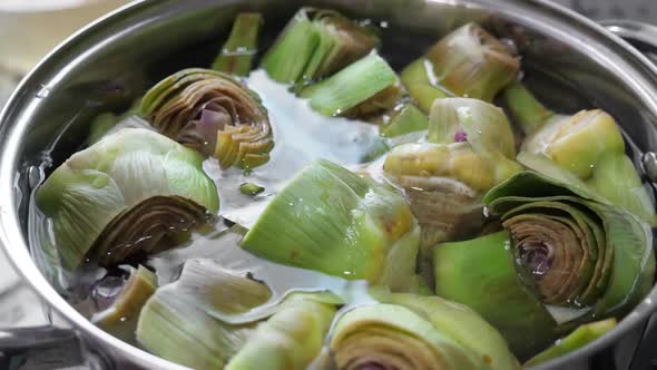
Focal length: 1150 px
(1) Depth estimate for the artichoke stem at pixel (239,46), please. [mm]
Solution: The artichoke stem at pixel (239,46) sits about 566 millimeters away.
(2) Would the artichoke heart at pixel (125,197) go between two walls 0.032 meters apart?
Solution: no
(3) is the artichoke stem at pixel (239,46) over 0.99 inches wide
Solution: no
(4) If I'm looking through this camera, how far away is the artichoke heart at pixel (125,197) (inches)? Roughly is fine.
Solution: I'd estimate 18 inches.
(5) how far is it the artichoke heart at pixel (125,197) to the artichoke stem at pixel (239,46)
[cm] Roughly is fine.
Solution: I get 14 centimeters.
